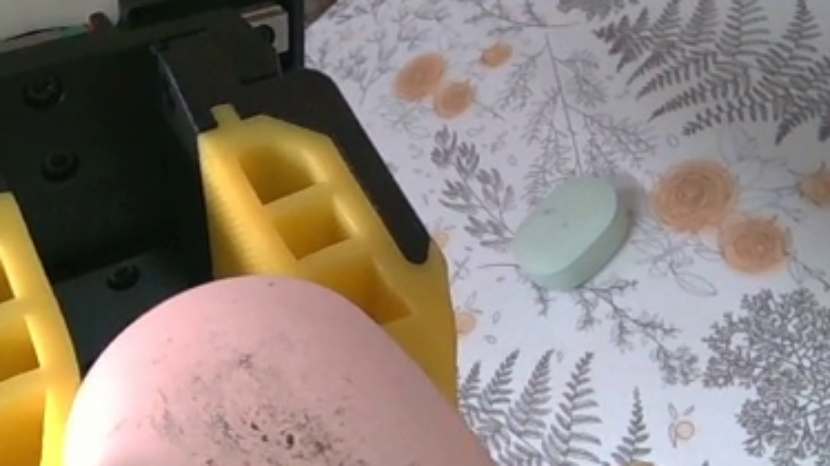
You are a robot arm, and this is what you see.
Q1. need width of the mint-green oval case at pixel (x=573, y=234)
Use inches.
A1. 1.7

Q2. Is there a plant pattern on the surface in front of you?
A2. Yes, there is.

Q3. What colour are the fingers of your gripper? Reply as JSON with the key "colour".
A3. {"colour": "yellow"}

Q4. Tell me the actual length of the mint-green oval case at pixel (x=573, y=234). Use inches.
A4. 2.4

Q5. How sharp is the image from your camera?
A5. The image is slightly soft and grainy, but the main shapes are still clear.

